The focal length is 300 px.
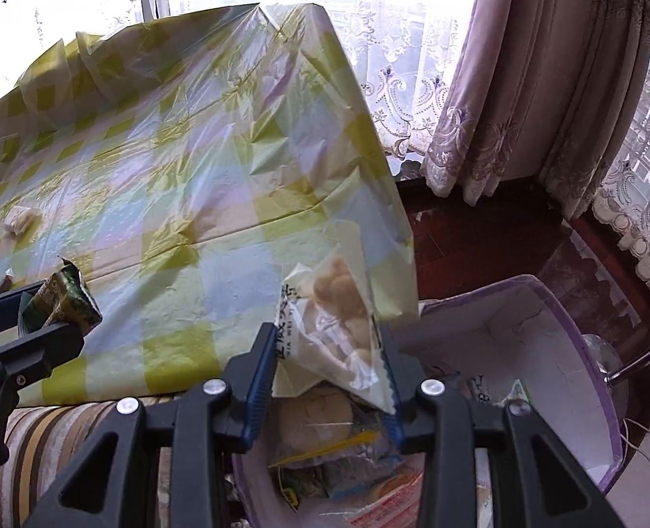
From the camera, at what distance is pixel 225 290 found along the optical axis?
0.692 ft

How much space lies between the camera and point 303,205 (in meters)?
0.259

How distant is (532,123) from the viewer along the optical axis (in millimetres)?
926

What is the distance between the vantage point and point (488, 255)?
3.538ft

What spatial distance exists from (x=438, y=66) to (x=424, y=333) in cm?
102.3

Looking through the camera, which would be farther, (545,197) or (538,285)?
(545,197)

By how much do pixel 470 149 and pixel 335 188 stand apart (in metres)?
0.911

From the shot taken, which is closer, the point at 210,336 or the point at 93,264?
the point at 210,336

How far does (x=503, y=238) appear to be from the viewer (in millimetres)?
1141

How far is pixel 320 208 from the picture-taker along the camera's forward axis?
25.4 centimetres

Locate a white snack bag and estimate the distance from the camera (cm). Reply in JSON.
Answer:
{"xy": [338, 326], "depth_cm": 10.3}

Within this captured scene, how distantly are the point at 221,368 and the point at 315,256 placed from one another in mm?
108

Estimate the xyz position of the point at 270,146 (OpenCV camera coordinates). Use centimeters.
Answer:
(-5.7, -12.3, 29.4)

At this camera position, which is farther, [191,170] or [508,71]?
[508,71]

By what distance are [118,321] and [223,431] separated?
183 millimetres

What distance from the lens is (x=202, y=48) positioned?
423mm

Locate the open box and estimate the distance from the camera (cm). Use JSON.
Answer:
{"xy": [565, 341], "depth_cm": 22.5}

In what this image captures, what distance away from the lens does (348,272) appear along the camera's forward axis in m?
0.106

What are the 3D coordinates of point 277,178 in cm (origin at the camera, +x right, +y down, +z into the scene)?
(-4.5, -8.2, 27.7)
